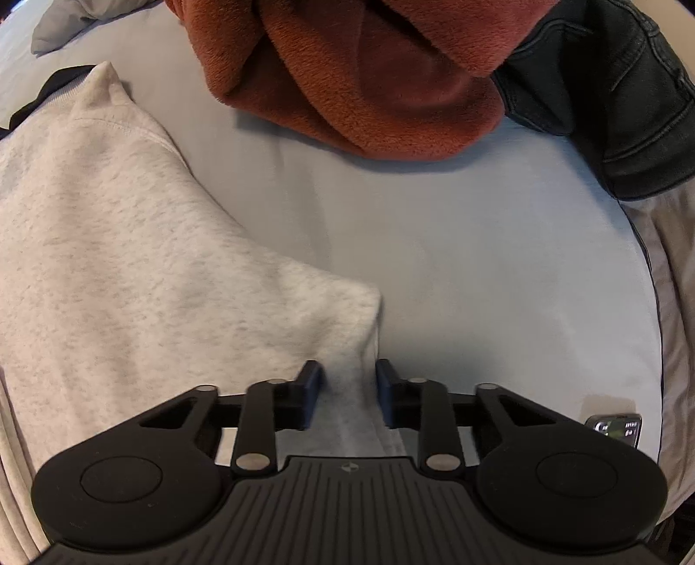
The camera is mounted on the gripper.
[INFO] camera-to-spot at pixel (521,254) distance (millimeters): 179
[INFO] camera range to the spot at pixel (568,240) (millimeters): 187
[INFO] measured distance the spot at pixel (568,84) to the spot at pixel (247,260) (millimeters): 253
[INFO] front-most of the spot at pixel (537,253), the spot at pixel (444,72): spot at pixel (444,72)
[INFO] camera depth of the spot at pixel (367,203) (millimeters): 174
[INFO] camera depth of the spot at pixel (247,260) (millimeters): 153
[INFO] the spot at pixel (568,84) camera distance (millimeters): 163
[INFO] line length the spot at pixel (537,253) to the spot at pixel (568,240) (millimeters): 34
